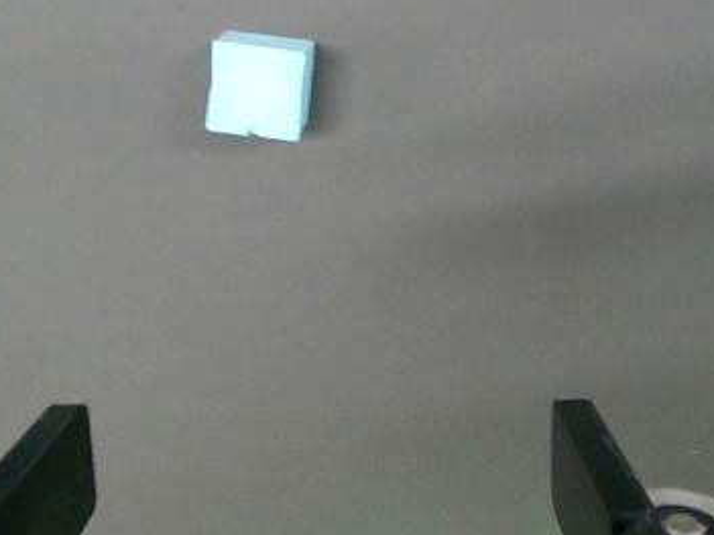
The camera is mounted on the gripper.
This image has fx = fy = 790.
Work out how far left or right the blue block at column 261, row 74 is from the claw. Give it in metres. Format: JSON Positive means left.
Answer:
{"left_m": 0.063}
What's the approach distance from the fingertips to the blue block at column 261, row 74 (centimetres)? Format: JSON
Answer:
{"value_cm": 35.4}
